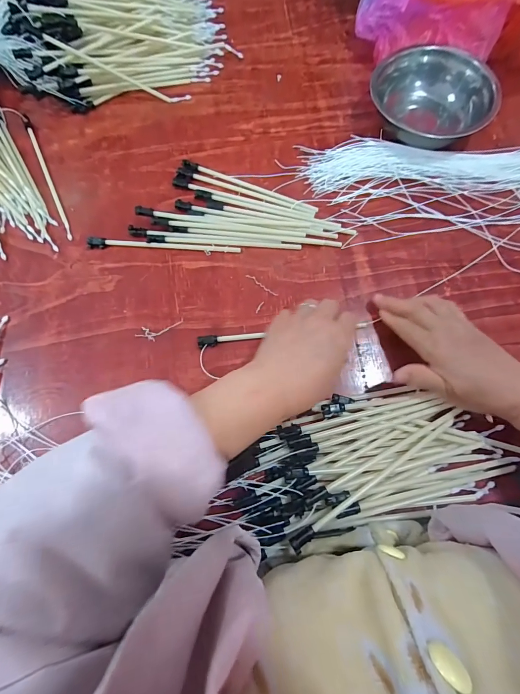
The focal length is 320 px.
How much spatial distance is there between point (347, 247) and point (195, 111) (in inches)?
12.68

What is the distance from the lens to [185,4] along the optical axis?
1.789ft

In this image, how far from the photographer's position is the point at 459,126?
1.528 feet

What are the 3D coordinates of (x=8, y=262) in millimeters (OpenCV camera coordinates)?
(-333, -111, 430)

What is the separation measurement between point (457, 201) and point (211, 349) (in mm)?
384

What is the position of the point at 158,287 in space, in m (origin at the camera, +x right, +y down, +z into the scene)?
(-0.129, -0.075, 0.411)

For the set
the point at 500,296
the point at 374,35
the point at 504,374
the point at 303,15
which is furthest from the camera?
the point at 303,15

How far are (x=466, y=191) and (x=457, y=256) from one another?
9.8 cm

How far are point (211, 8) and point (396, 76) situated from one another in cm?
36.6

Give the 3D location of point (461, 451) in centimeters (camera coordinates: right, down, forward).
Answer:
(20.6, 10.7, 33.2)

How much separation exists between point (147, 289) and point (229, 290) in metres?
0.104

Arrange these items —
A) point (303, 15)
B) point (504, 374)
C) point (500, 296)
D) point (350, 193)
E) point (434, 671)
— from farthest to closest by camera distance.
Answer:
point (303, 15) → point (350, 193) → point (500, 296) → point (504, 374) → point (434, 671)

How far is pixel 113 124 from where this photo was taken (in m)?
0.495

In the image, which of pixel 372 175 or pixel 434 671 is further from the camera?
pixel 372 175

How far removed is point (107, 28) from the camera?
485mm

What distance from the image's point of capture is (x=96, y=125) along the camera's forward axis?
495 millimetres

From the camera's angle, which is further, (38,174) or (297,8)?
(297,8)

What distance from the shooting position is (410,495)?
324 millimetres

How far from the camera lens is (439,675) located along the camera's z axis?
0.528ft

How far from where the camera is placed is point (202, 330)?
393 millimetres

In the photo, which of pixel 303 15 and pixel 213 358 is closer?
pixel 213 358

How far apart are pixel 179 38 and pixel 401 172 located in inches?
16.26

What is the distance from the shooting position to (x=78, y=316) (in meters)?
0.404
